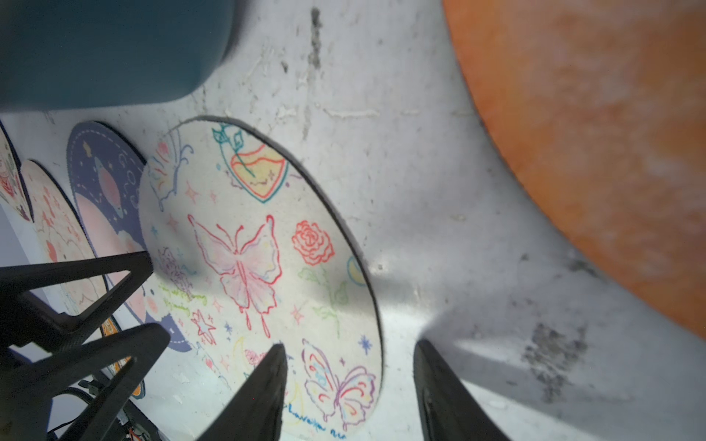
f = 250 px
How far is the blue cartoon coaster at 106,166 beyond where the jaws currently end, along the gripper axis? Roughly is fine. 11 cm
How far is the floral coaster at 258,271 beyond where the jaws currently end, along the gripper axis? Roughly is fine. 4 cm
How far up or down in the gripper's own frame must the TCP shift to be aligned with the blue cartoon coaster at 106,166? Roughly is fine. 4 cm up
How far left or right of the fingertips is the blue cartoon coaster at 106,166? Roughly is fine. 17 cm to the left
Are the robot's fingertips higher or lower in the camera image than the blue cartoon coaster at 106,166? lower
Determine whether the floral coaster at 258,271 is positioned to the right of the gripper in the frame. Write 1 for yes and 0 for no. 0
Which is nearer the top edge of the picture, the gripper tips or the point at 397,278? the point at 397,278
